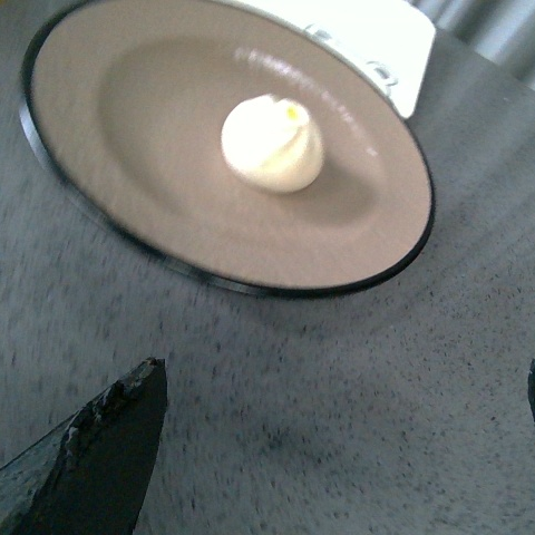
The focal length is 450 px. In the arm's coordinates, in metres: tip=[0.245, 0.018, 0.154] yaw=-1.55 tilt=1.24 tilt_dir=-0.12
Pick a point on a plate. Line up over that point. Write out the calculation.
Plate: pixel (136, 134)
Going straight down, the gripper lands at: (218, 486)
Offset right in the image ≈ -0.074 m
Offset up in the image ≈ 0.157 m
Image right, in the arm's axes = (cos(yaw), sin(yaw)) = (cos(-1.55), sin(-1.55)) = (0.021, -1.000)
Image up, in the arm's axes = (-sin(yaw), cos(yaw)) = (1.000, 0.021)
Move = offset right × image right + offset up × image up = -0.074 × (0.021, -1.000) + 0.157 × (1.000, 0.021) = (0.155, 0.077) m
Goal = tip + move = (0.245, 0.018) + (0.155, 0.077) = (0.400, 0.095) m
Length of the move = √(0.155² + 0.077²) = 0.173 m
Already lined up (within 0.02 m)? 0.173 ≥ 0.02, so no
